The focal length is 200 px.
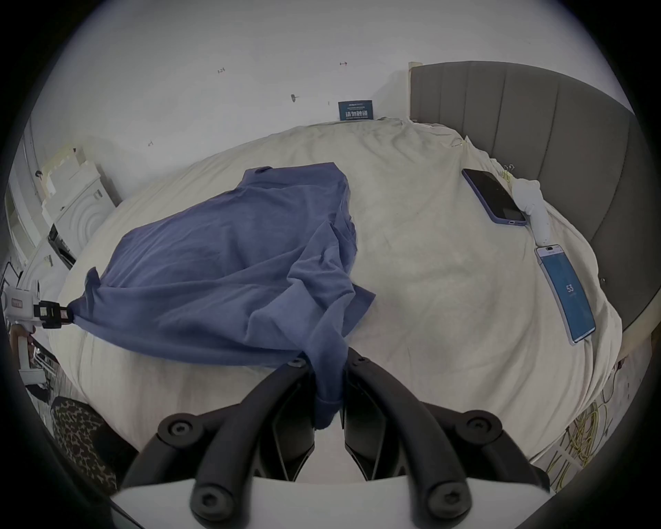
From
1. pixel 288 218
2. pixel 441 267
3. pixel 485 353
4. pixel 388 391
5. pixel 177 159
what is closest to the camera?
pixel 388 391

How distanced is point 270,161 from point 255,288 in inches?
17.09

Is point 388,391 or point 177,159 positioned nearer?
point 388,391

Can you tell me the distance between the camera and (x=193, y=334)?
163 millimetres

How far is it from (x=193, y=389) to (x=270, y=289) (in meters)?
0.143

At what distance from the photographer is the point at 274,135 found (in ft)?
2.632

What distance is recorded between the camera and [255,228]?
27.2 cm

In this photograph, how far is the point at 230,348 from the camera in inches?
6.27

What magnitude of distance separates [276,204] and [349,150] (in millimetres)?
276

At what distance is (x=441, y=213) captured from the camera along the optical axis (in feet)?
0.827

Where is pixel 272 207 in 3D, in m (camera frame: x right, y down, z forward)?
(-0.096, -0.095, 0.302)

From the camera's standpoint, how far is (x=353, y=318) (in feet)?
0.573

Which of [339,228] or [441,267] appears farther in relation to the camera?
[339,228]

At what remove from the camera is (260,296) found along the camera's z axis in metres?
0.187

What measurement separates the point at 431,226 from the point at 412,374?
0.189 m

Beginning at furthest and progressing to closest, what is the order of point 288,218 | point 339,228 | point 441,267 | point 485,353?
point 288,218, point 339,228, point 441,267, point 485,353

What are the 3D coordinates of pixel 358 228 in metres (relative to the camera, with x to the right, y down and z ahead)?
(0.037, -0.049, 0.256)

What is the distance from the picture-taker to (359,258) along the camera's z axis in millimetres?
224

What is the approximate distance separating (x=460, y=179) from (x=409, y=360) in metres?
0.346

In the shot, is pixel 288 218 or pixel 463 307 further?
pixel 288 218

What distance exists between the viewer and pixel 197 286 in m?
0.198

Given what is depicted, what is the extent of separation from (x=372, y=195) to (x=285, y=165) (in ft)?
0.845

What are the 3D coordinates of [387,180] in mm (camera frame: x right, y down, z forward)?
(101, -151, 321)
